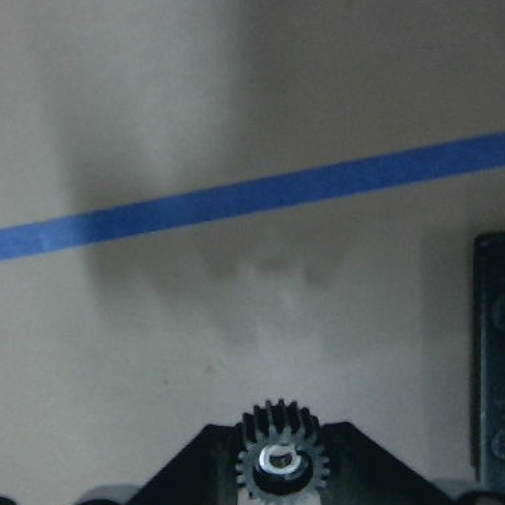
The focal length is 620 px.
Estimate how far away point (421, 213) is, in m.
0.18
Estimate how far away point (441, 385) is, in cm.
19.4
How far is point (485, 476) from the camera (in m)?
0.19
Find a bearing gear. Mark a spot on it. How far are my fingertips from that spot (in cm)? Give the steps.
Where the fingertips would meet: at (275, 447), depth ≈ 16.0 cm
Bearing gear: at (281, 466), depth ≈ 13.3 cm
Forward = object depth - fingertip depth = 13.3 - 16.0 = -2.7 cm
Right of the fingertips ≈ -0.1 cm
Down from the fingertips ≈ -0.6 cm
Distance = √(forward² + right² + down²) = √((-2.7)² + (-0.1)² + (-0.6)²) = 2.8 cm
